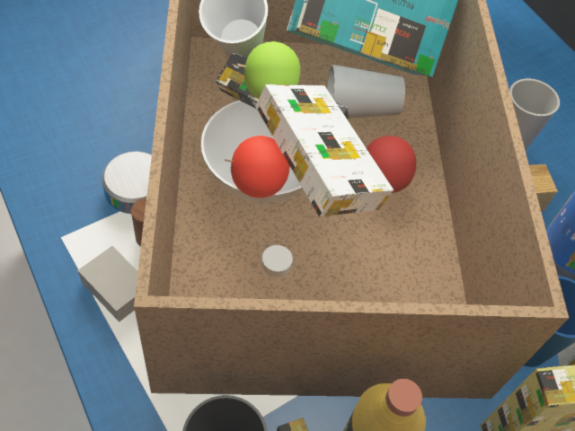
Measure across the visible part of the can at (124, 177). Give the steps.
Physical size ≈ 8.1 cm
Edge pixels: (121, 211), (128, 153)
Size in the image = √((128 - 121)² + (211 - 153)²) = 58 px
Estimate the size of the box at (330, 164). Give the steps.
Physical size ≈ 18.6 cm
Edge pixels: (278, 85), (361, 211)
Size in the image = √((361 - 278)² + (211 - 85)²) = 151 px
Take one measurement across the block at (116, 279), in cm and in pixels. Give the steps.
Physical size ≈ 5.6 cm
Edge pixels: (97, 298), (131, 266)
Size in the image = √((131 - 97)² + (298 - 266)²) = 47 px
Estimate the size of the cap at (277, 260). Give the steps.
Physical size ≈ 4.1 cm
Edge pixels: (277, 245), (277, 276)
Size in the image = 276 - 245 = 31 px
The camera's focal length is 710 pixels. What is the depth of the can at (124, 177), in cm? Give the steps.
Depth = focal length × physical size / size in the image = 710 × 8.1 / 58 = 99.2 cm
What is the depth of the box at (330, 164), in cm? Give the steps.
Depth = focal length × physical size / size in the image = 710 × 18.6 / 151 = 87.5 cm
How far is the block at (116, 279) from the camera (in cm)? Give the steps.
Depth = focal length × physical size / size in the image = 710 × 5.6 / 47 = 84.6 cm
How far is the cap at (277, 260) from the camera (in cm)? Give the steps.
Depth = focal length × physical size / size in the image = 710 × 4.1 / 31 = 93.9 cm
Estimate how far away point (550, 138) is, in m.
1.09
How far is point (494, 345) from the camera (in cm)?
71.0
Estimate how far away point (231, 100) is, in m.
1.07
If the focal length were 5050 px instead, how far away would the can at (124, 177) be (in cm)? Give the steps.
Depth = focal length × physical size / size in the image = 5050 × 8.1 / 58 = 705.3 cm
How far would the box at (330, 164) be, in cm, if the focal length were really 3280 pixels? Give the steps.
Depth = focal length × physical size / size in the image = 3280 × 18.6 / 151 = 404.0 cm
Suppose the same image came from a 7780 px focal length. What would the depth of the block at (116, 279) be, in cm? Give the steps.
Depth = focal length × physical size / size in the image = 7780 × 5.6 / 47 = 927.0 cm
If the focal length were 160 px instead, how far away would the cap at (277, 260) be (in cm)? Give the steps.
Depth = focal length × physical size / size in the image = 160 × 4.1 / 31 = 21.2 cm
